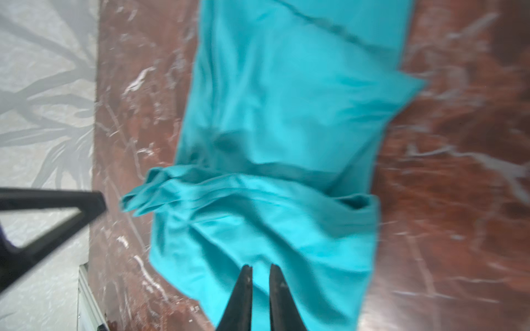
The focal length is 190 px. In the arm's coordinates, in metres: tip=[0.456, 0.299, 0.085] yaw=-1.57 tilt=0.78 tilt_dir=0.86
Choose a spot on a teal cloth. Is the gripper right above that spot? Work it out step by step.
Teal cloth: at (301, 88)
Spot straight below the gripper: (295, 243)
Offset right in the picture ≈ 0.001 m
Offset up in the picture ≈ 0.105 m
Picture right, in the arm's axes = (cos(yaw), sin(yaw)) = (cos(-1.57), sin(-1.57)) = (0.001, -1.000)
Picture up, in the arm's axes = (-sin(yaw), cos(yaw)) = (1.000, 0.001)
Move = offset right × picture right + offset up × picture up = 0.001 × (0.001, -1.000) + 0.105 × (1.000, 0.001) = (0.105, -0.001) m
Goal = tip + move = (0.456, 0.299) + (0.105, -0.001) = (0.561, 0.298) m
Length of the move = √(0.105² + (-0.001)²) = 0.105 m
Lined up (within 0.02 m)? 0.105 ≥ 0.02, so no
